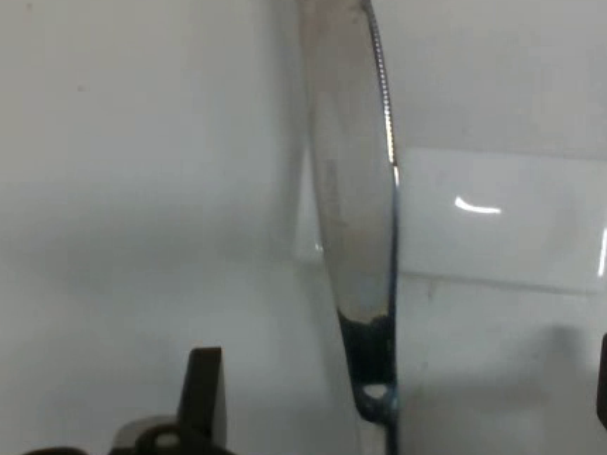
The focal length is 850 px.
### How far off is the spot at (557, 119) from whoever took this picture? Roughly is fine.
22 cm.

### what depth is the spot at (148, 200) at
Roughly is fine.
24 cm.

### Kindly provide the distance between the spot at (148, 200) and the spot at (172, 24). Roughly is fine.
5 cm.

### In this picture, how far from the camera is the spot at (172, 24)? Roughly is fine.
24 cm.

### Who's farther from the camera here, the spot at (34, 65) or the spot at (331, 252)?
The spot at (34, 65).

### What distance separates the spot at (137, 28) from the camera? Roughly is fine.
25 cm.

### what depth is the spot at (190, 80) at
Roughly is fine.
24 cm.

